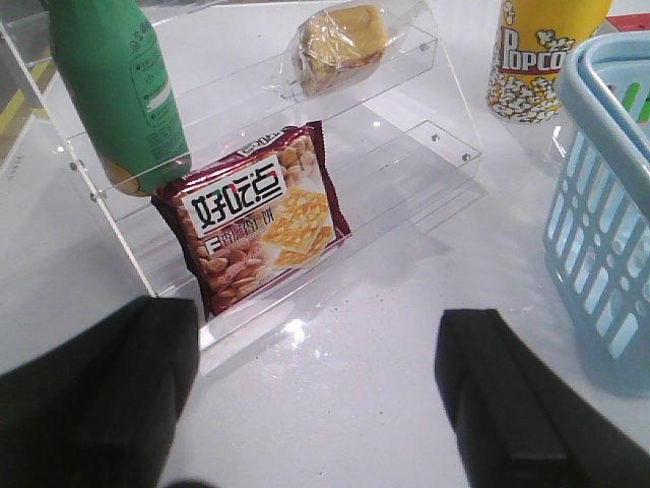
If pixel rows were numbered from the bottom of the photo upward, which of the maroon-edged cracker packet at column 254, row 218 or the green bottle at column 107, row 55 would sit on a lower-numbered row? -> the maroon-edged cracker packet
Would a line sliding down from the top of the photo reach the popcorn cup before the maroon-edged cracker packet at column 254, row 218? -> yes
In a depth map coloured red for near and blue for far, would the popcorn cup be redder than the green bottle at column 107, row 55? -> no
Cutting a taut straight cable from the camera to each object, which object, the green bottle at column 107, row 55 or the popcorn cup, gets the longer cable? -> the popcorn cup
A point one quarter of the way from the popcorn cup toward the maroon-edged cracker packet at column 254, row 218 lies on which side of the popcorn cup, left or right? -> left
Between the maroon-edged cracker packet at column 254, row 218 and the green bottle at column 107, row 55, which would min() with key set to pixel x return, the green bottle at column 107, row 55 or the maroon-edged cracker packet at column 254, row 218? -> the green bottle
